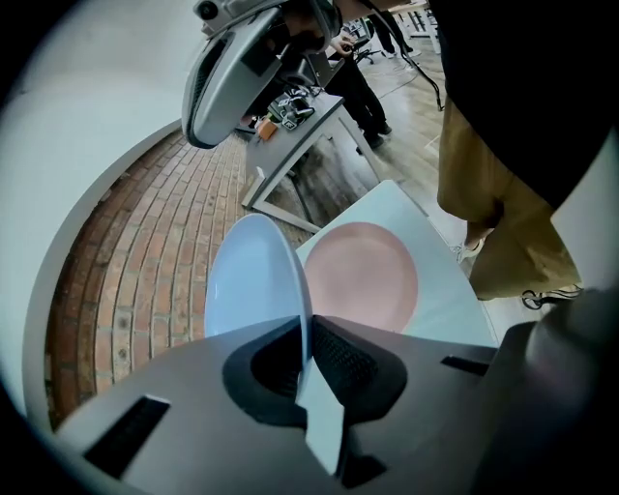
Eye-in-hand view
Measured point to point, point (397, 228) and the pink plate @ (362, 276) are 120 millimetres apart.
Measured point to point, point (187, 214) and point (241, 134) are 1705 millimetres apart.
Measured point to point, point (392, 175) and point (387, 136) are 476 millimetres apart.
Measured point to point, point (288, 218) and point (317, 176) are 866 millimetres apart.
The distance from the camera to point (387, 136) is 1095 millimetres.
The estimated depth of the pink plate @ (362, 276) from the camera is 294 millimetres.
